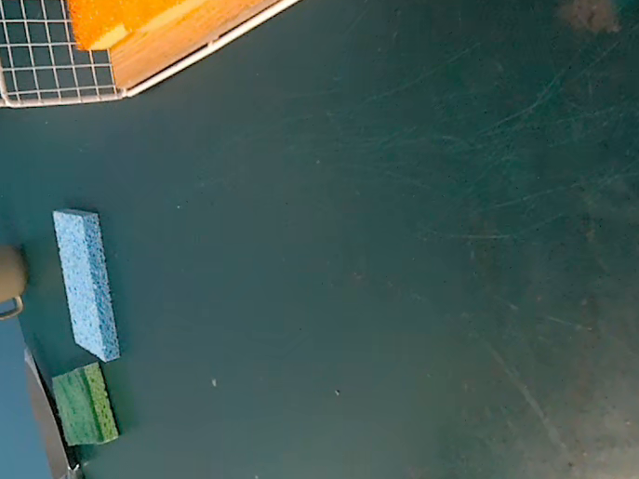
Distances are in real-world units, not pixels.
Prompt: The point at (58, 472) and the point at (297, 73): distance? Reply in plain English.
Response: I'd say 606mm.

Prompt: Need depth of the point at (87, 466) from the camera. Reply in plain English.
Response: Approximately 672mm.

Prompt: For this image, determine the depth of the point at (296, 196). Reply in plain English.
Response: Its depth is about 305mm.

